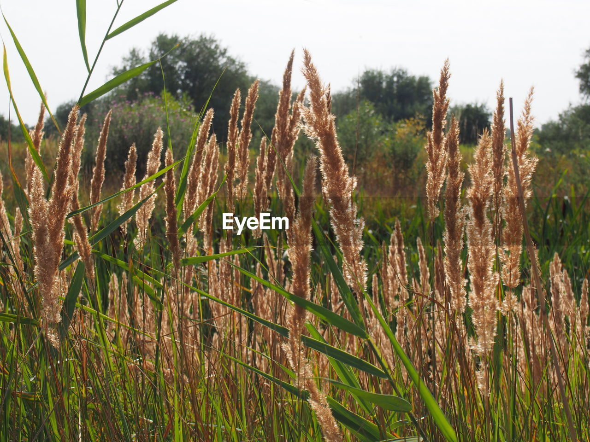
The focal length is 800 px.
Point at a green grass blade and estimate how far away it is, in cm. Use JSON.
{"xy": [311, 307], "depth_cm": 65.0}
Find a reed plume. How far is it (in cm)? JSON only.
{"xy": [335, 178], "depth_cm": 65.1}
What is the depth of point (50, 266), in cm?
68.7
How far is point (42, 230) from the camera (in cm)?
68.7
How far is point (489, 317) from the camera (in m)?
0.73
